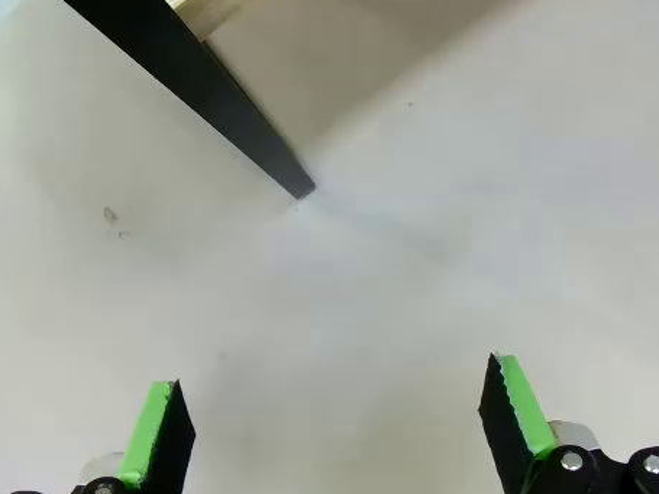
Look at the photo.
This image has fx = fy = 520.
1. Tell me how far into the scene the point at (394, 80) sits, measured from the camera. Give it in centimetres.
25.2
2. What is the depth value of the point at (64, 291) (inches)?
10.2
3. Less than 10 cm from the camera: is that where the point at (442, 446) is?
no
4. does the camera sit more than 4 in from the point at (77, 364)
yes
